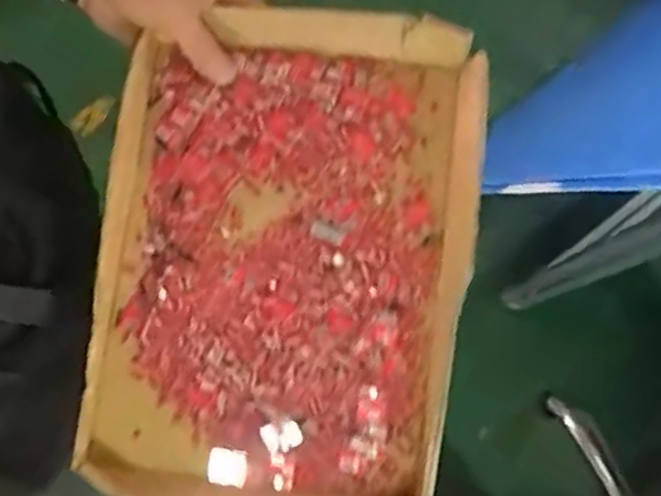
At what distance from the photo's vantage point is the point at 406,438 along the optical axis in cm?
51.6

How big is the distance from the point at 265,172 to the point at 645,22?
3.712 feet

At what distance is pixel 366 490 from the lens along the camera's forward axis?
0.503 meters

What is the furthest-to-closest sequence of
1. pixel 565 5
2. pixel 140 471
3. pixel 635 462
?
pixel 565 5 → pixel 635 462 → pixel 140 471

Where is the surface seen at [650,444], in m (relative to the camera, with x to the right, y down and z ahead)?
(0.603, 0.373, 1.487)

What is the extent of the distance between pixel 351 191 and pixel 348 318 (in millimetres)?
89

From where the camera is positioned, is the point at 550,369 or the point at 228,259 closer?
the point at 228,259

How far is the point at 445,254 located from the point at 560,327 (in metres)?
1.197

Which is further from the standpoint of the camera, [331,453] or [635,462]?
[635,462]

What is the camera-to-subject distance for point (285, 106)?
53.4 cm

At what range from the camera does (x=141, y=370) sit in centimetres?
50.0

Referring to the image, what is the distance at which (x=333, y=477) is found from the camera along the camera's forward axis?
1.641 feet

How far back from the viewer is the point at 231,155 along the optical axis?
52.3 cm

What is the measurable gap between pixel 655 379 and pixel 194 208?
1275mm

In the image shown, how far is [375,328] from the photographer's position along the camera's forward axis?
1.686 ft

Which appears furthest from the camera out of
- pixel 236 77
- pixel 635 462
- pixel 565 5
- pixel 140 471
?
pixel 565 5

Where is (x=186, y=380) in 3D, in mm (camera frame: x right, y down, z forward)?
(-97, 88, 503)

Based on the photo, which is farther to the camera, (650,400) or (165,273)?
(650,400)

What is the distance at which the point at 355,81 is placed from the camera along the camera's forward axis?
1.765 ft

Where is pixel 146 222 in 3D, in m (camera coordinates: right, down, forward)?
(-0.127, -0.017, 0.520)

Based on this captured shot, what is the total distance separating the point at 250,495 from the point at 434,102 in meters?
0.293

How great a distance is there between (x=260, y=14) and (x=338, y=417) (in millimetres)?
284

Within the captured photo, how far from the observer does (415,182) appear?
532 mm
